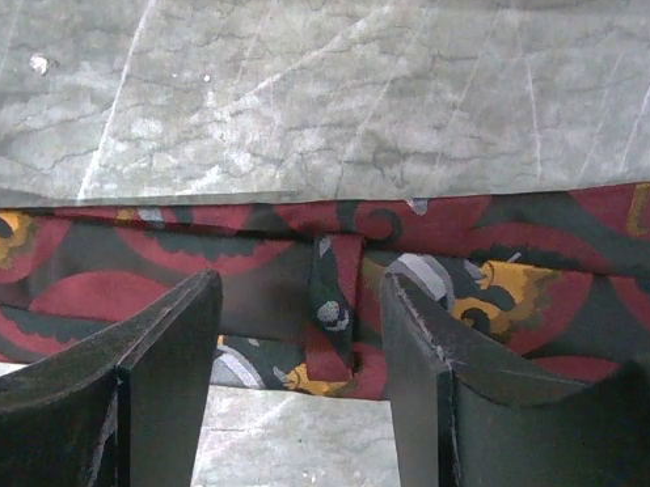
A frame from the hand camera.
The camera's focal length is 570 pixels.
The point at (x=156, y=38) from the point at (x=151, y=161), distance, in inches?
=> 1.5in
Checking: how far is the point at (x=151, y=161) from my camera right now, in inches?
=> 7.1in
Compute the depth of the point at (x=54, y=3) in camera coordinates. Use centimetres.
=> 17.3cm
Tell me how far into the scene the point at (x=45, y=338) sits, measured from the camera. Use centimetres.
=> 19.5cm
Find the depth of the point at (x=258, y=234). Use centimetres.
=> 18.0cm
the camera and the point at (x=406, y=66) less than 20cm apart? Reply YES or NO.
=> YES
